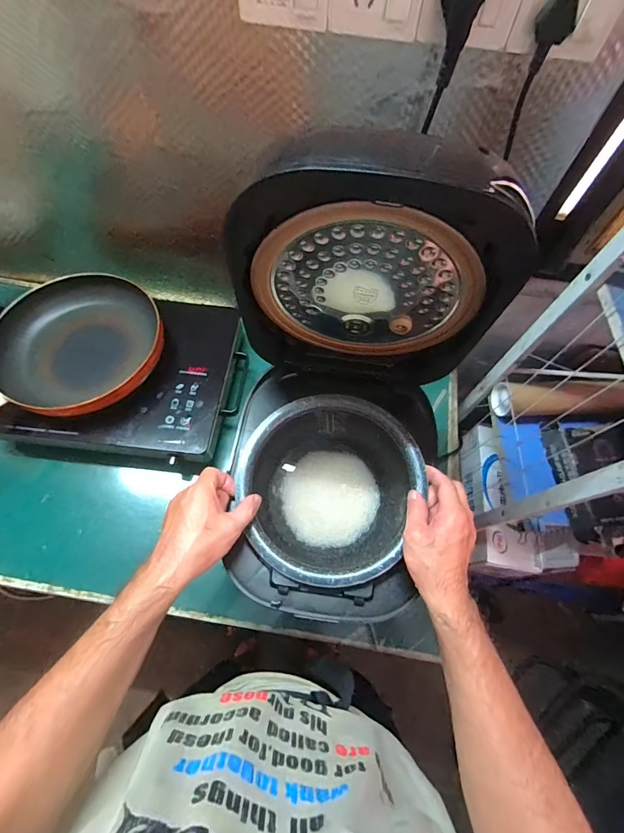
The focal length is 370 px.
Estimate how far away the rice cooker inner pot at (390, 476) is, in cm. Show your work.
Edge pixels: (236, 487), (428, 487)
True size ≈ 26.4 cm
Apparent size = 428 - 236 = 192 px
Distance = focal length * true size / apparent size = 370 * 26.4 / 192 = 50.9 cm
